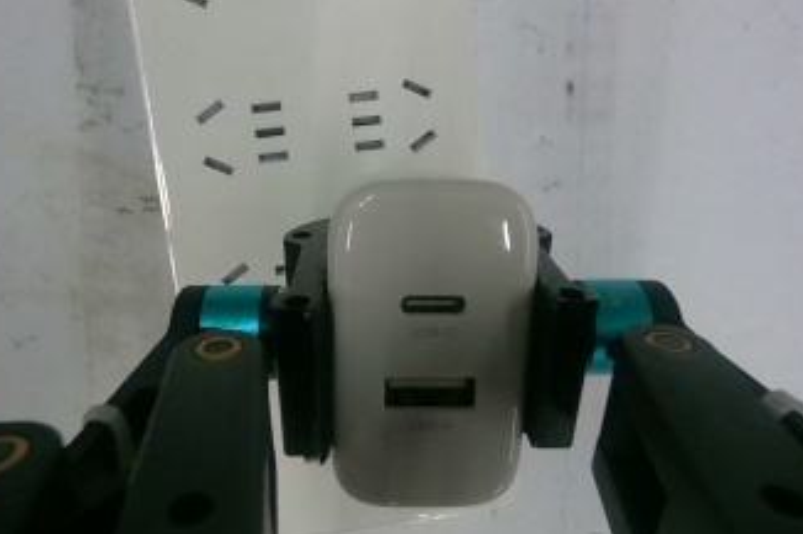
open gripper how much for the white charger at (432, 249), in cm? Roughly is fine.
I'd say 3 centimetres.

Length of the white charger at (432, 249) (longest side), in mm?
Best guess, 57 millimetres.

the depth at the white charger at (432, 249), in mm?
Around 88 millimetres.

